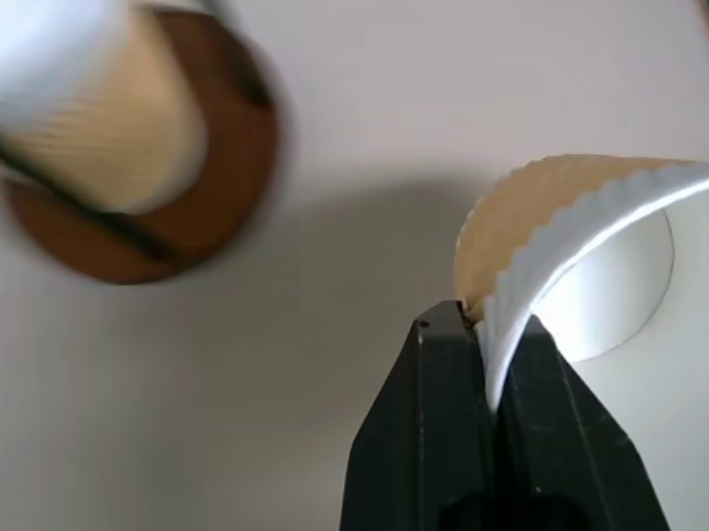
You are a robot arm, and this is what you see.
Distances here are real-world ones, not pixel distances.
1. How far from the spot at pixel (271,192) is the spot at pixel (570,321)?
approx. 4.6 in
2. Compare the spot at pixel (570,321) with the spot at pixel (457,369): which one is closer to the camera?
the spot at pixel (457,369)
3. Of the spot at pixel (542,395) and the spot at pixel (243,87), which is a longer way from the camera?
the spot at pixel (243,87)
